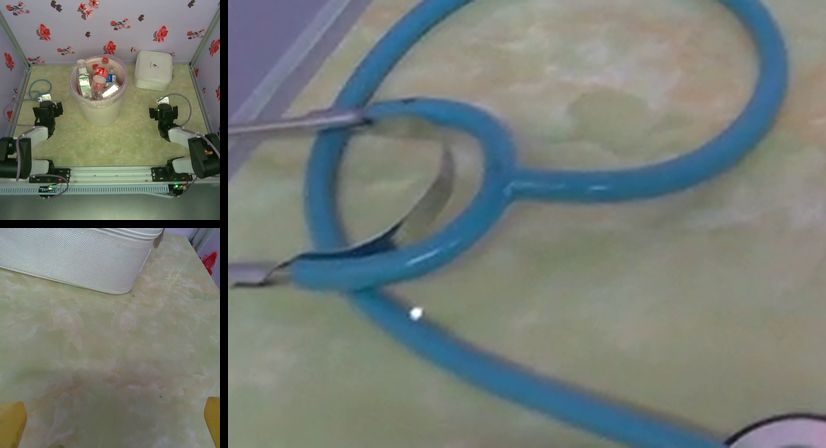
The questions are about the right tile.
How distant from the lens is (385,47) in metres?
0.322

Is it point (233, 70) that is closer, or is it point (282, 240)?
point (282, 240)

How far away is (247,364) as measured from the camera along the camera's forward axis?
24.6 centimetres

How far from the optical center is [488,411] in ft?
0.710

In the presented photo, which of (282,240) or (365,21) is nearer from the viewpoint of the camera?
(282,240)

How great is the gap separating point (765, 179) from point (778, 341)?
56mm

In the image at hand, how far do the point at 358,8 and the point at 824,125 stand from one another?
19.6 centimetres

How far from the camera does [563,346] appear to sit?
0.224 m

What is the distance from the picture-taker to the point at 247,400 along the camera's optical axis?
0.780ft

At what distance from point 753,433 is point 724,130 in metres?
0.097

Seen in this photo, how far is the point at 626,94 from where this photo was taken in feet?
0.932

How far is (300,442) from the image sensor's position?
0.224 m

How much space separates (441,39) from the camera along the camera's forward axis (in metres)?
0.327

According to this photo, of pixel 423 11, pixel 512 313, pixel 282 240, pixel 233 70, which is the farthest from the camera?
pixel 233 70

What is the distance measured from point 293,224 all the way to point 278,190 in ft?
0.059

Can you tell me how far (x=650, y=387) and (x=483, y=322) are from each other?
2.00 inches

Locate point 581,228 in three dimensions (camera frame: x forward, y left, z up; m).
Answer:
(0.249, -0.016, -0.001)

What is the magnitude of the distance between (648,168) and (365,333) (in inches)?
3.50

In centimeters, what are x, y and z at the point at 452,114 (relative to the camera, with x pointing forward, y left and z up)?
(26.7, 2.1, 3.1)

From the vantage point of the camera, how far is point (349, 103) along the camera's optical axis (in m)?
0.306

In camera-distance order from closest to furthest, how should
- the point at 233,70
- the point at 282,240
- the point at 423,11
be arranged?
the point at 282,240 < the point at 423,11 < the point at 233,70

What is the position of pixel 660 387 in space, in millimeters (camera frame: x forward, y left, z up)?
(209, -32, -39)

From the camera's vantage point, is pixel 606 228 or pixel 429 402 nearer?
pixel 429 402
